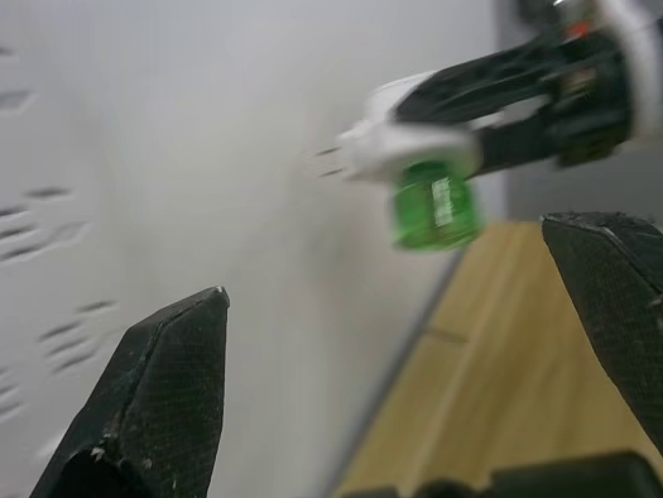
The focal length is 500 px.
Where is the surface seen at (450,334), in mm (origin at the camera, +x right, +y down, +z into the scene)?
(124, 89, 519)

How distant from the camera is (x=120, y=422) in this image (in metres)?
0.065

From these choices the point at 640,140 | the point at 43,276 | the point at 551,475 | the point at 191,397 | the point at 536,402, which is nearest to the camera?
the point at 551,475

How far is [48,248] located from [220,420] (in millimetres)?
110

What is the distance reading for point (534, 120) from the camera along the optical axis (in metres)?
0.235

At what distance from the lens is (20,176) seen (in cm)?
15.8

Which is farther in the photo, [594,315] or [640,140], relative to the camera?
[640,140]

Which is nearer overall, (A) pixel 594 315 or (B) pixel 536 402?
(A) pixel 594 315

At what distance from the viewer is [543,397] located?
436mm

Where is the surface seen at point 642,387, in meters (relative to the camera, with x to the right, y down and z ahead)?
(0.047, 0.021, 0.073)

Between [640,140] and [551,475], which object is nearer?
[551,475]

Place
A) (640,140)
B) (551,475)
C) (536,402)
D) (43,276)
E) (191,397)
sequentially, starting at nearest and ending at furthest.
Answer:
(551,475) → (191,397) → (43,276) → (640,140) → (536,402)

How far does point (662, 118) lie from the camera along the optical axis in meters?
0.223

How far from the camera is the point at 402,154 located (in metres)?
0.236

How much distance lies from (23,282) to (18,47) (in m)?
0.075

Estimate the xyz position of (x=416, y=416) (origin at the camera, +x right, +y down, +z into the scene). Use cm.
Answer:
(7.3, 14.3, 42.5)

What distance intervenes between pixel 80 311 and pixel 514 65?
0.694 feet

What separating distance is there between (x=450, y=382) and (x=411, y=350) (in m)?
0.062

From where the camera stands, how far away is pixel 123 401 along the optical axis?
0.224 feet

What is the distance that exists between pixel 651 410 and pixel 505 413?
0.385m

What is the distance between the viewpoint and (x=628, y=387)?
0.253 feet

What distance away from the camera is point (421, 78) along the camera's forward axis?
23.7cm

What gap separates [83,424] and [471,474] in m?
0.368
